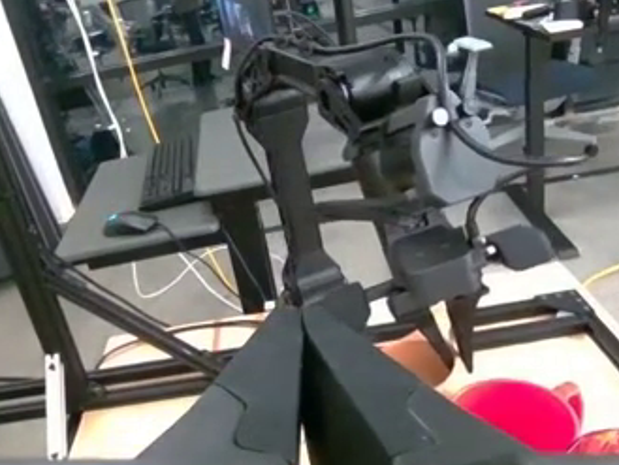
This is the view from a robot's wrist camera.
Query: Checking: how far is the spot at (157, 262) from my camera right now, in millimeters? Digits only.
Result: 3077
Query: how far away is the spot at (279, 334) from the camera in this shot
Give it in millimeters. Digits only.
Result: 92
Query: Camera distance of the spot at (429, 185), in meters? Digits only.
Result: 0.477
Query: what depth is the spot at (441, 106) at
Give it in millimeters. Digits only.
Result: 491
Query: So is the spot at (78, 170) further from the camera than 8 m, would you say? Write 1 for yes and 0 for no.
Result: 0
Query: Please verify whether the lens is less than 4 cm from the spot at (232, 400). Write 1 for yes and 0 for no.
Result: 0
